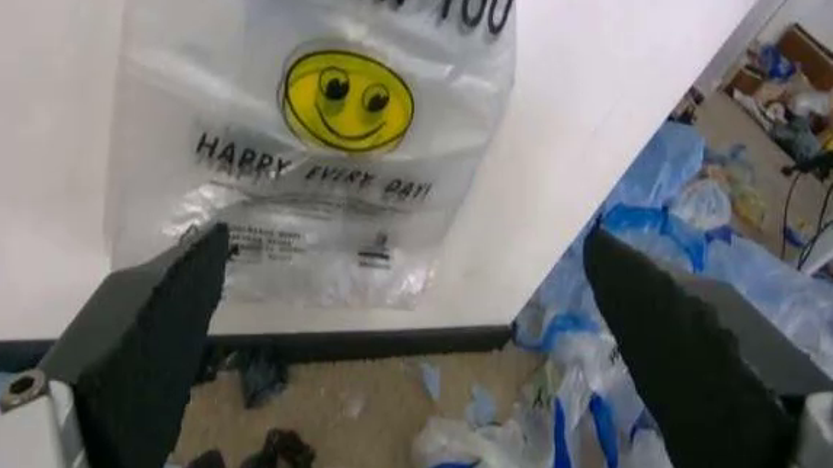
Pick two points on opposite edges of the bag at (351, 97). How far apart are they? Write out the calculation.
Real span: about 32.5 cm
Opposite edges: (117, 93), (505, 100)
Span in the image = sqrt((505 - 117)^2 + (100 - 93)^2) = 388 px
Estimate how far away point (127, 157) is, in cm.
34.6
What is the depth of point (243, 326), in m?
0.60
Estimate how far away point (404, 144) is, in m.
0.41
